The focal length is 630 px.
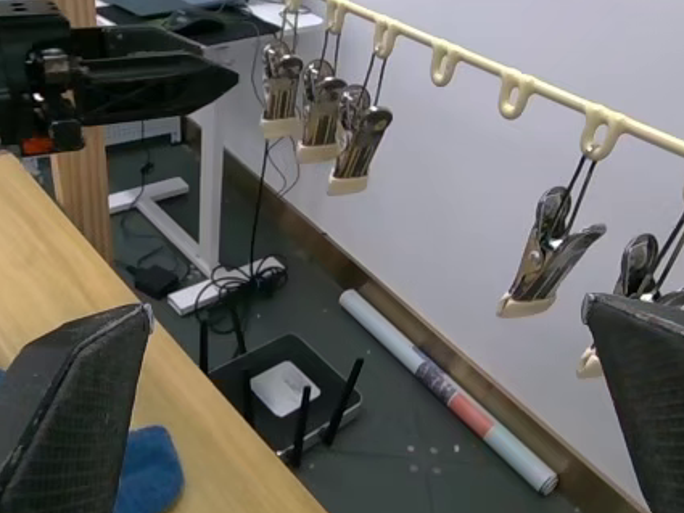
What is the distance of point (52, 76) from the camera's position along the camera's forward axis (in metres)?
0.24

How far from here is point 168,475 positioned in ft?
1.14

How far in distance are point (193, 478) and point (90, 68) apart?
0.767 feet

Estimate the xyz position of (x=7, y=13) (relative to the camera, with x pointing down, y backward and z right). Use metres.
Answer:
(-0.095, -0.237, -0.131)

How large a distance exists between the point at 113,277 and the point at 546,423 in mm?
930

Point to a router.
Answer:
[292,391]

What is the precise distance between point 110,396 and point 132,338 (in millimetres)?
13

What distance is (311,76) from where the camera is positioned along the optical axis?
11.47 inches

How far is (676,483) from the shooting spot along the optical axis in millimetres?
82

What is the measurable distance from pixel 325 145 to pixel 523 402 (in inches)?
39.52

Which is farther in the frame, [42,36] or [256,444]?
[256,444]

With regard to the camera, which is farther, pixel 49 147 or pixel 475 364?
pixel 475 364

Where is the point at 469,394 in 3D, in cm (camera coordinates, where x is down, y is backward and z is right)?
(27.6, -126.2, 25.3)

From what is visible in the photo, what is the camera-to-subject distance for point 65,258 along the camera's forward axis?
505mm

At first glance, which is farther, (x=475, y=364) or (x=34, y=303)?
(x=475, y=364)

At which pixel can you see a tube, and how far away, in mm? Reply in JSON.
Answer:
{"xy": [443, 391], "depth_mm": 1257}

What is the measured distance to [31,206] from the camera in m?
0.56

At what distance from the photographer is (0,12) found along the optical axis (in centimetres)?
23.6

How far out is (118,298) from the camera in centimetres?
47.2
